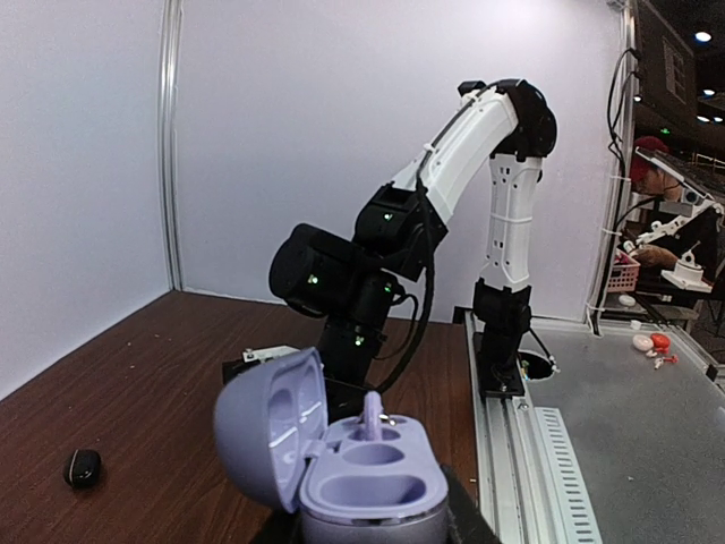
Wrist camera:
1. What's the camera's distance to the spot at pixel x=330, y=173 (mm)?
781
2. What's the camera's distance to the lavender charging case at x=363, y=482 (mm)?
64
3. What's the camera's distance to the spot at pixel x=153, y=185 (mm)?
798
